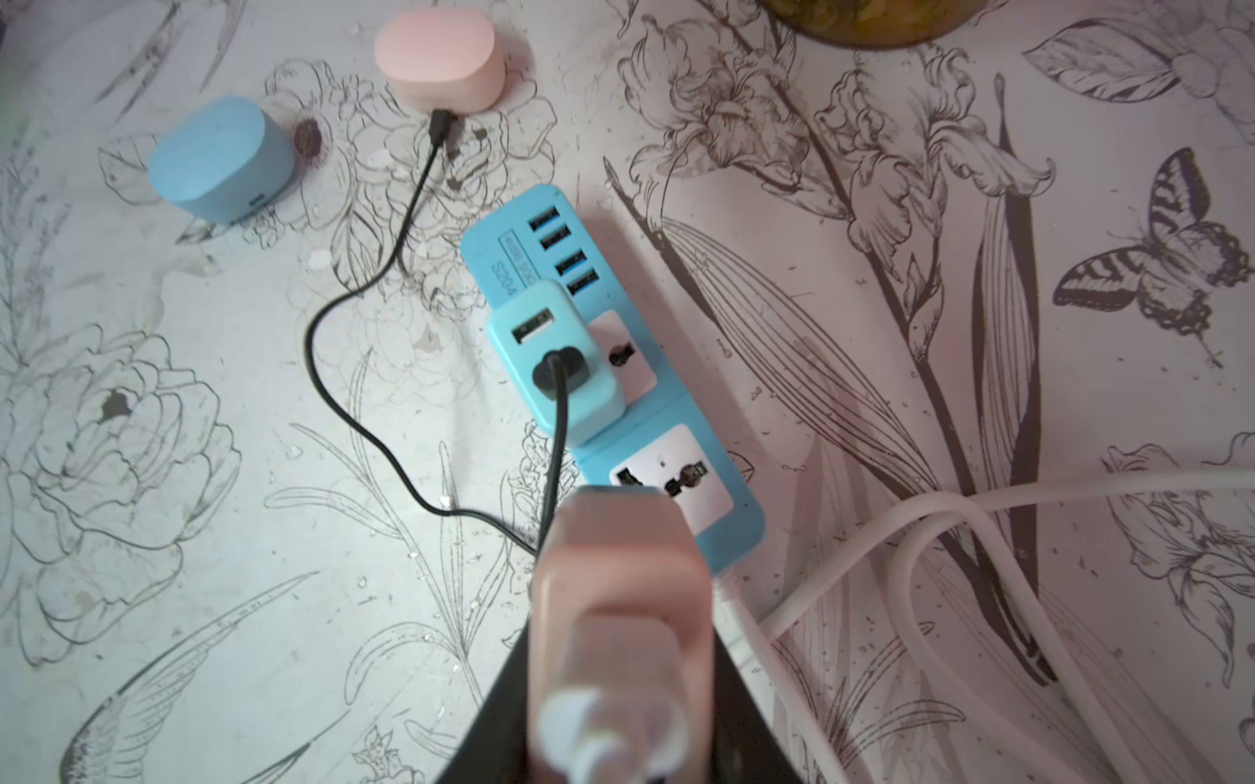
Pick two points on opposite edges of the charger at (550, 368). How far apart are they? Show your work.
Real size ≈ 2.5 cm
Opposite edges: (517, 387), (596, 342)
Size in pixels = √((596 - 517)² + (387 - 342)²) = 91 px
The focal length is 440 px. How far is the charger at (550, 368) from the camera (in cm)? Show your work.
Depth = focal length × real size / size in pixels = 440 × 2.5 / 91 = 12.1 cm
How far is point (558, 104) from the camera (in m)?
0.227
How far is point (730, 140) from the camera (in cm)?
21.6
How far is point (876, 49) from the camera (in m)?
0.221
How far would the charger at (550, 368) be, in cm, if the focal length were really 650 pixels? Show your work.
Depth = focal length × real size / size in pixels = 650 × 2.5 / 91 = 17.9 cm
